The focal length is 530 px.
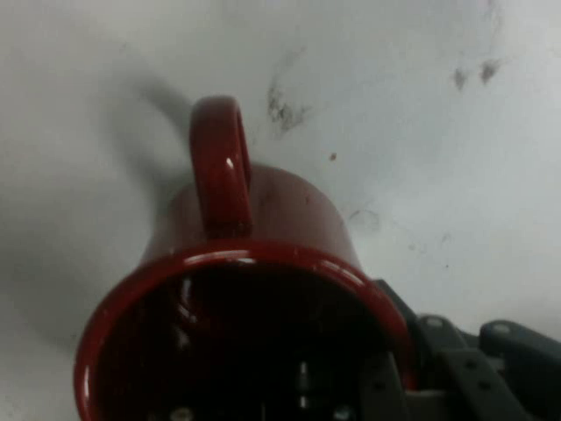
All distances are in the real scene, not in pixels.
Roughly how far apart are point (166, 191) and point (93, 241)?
38 mm

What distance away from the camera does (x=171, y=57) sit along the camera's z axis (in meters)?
0.208

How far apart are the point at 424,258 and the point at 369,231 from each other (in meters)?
0.028

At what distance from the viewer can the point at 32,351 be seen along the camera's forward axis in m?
0.240

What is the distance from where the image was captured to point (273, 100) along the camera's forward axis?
0.214 m

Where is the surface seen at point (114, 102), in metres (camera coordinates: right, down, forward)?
(-0.066, -0.043, 0.211)

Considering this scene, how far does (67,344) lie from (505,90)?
218 mm

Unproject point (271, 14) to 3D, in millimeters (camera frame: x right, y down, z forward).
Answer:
(-4, -75, 205)

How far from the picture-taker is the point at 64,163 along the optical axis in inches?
8.56

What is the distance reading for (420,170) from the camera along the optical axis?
0.741 feet

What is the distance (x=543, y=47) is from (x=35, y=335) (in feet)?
0.811

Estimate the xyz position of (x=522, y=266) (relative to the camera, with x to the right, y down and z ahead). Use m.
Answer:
(0.109, 0.025, 0.241)

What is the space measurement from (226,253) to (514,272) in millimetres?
171

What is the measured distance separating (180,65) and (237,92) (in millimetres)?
25

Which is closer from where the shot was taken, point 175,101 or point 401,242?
point 175,101

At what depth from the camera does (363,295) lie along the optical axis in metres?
0.125

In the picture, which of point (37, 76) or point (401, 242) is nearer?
point (37, 76)

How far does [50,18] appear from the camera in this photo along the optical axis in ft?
0.661

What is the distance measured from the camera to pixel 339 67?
21.2 cm

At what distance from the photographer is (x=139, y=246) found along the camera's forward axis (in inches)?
9.00
